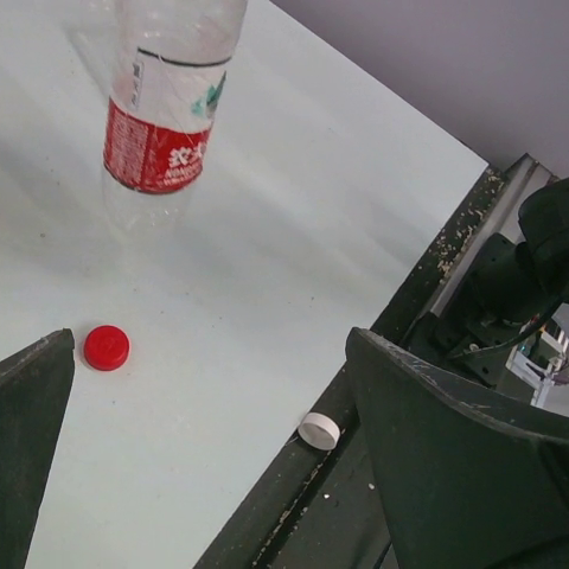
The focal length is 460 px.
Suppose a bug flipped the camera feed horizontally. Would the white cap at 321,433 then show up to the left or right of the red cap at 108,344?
left
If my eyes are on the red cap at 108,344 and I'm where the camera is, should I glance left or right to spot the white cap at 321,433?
right
